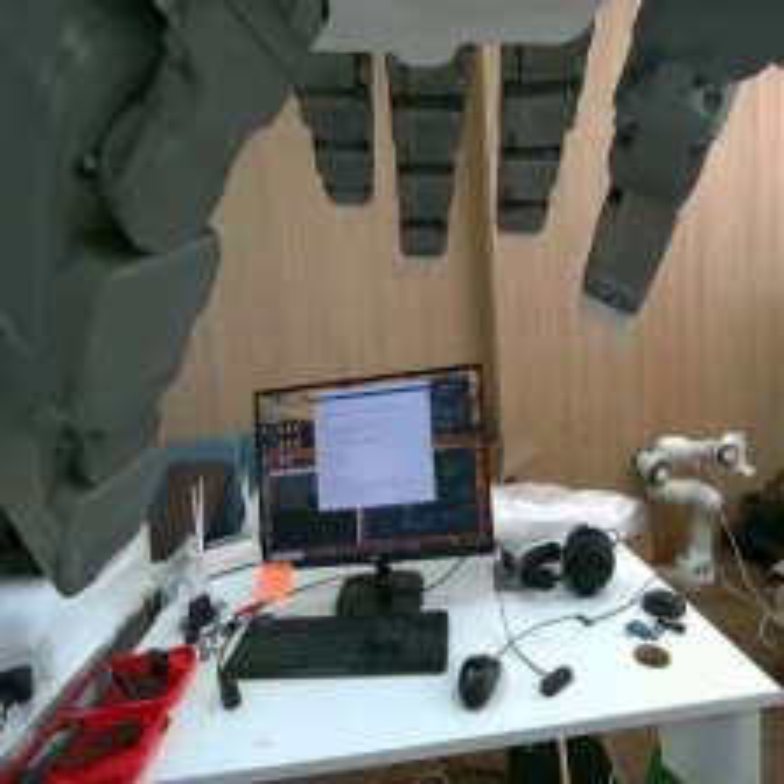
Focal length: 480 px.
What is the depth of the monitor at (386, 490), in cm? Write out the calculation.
Actual span ≈ 51.1 cm
Opposite edges: (259, 498), (483, 484)
Apparent span = √((483 - 259)² + (498 - 484)²) = 224 px
Distance from the camera = focal length · actual span / apparent span = 480 · 51.1 / 224 = 109.5 cm
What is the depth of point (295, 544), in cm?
109.8
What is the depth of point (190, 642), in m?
1.026
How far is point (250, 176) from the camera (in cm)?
263.2
